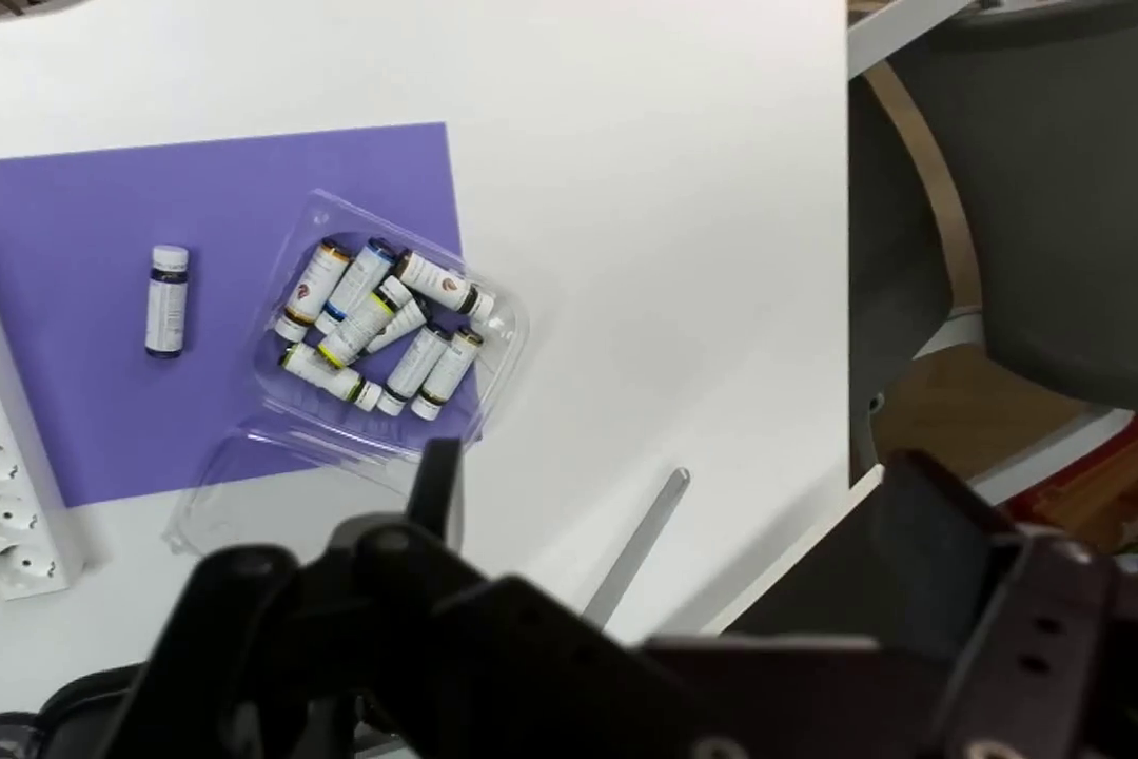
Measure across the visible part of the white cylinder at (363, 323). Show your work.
Actual size: about 7.7 cm
Opposite edges: (329, 359), (402, 284)
Size in the image = sqrt((402 - 329)^2 + (359 - 284)^2) = 105 px
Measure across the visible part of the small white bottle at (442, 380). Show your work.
Actual size: about 8.0 cm
Opposite edges: (419, 415), (475, 332)
Size in the image = sqrt((475 - 419)^2 + (415 - 332)^2) = 100 px
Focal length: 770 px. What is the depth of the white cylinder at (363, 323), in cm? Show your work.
Depth = focal length * actual size / size in the image = 770 * 7.7 / 105 = 56.5 cm
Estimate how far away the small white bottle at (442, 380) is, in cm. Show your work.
Depth = focal length * actual size / size in the image = 770 * 8.0 / 100 = 61.6 cm
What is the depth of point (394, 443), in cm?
63.7
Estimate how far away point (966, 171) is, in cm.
92.4
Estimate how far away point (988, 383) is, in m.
1.687
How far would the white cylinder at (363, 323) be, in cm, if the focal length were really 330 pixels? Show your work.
Depth = focal length * actual size / size in the image = 330 * 7.7 / 105 = 24.2 cm
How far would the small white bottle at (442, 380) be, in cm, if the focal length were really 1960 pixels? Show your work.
Depth = focal length * actual size / size in the image = 1960 * 8.0 / 100 = 156.8 cm
